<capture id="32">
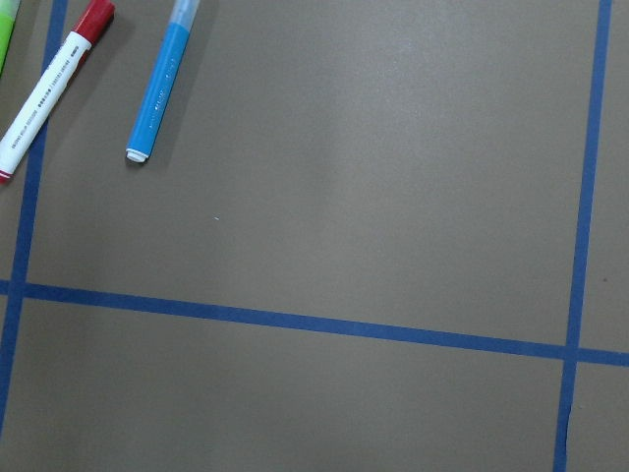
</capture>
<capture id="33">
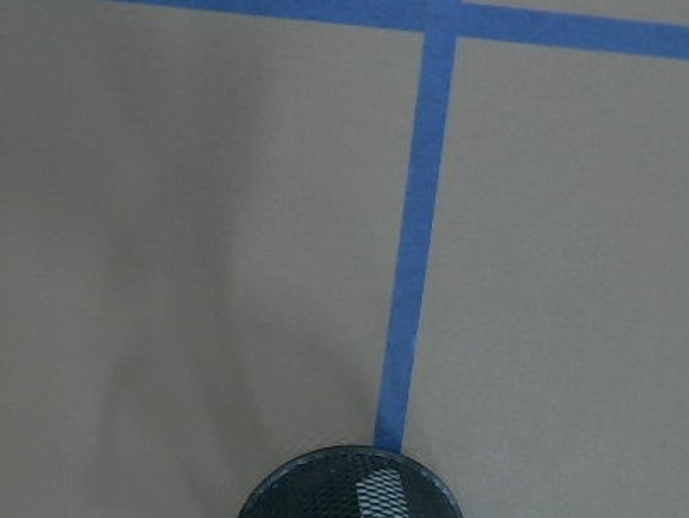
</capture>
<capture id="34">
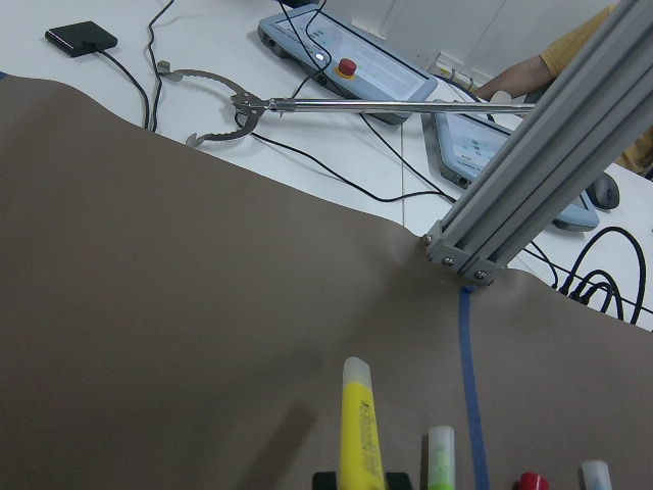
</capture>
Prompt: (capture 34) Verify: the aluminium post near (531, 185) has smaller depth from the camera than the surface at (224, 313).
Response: No

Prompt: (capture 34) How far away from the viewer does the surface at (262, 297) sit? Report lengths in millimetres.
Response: Approx. 317 mm

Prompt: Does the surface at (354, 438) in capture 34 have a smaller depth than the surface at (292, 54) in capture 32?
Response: Yes

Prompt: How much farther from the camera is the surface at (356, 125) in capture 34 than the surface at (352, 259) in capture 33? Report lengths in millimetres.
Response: 497 mm

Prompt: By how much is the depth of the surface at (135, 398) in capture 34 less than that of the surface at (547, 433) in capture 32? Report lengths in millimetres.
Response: 87 mm

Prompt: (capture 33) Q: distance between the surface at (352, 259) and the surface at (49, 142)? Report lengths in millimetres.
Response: Approx. 101 mm

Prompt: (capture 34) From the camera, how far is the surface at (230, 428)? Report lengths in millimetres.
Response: Approx. 251 mm

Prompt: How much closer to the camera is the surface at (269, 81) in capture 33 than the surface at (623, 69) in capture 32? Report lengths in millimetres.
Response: 109 mm

